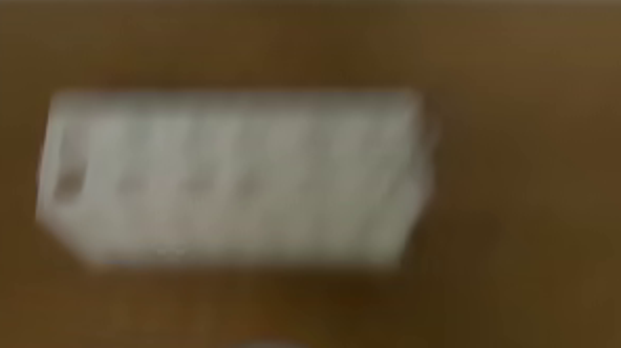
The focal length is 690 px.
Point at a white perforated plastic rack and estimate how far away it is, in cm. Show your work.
Position in the image: (263, 179)
Opposite edges: (40, 179), (429, 179)
Size in the image = 429 - 40 = 389 px
Physical size ≈ 18.3 cm
Distance from the camera = focal length · physical size / size in the image = 690 · 18.3 / 389 = 32.5 cm
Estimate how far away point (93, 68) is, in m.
0.44
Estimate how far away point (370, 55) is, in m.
0.42
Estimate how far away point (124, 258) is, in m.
0.40
